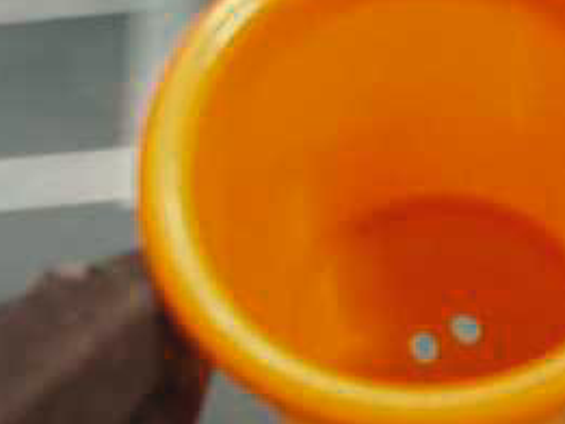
Is the camera more than 40 cm away from pixel <96, 239>? (yes/no)

No

How far away does pixel <150, 290> sit from the point where this was shot? Measure in cm.

13.6 cm from the camera.

How much farther from the viewer is pixel <14, 16> than pixel <63, 280>? Measure in cm.

That's about 13.8 cm.

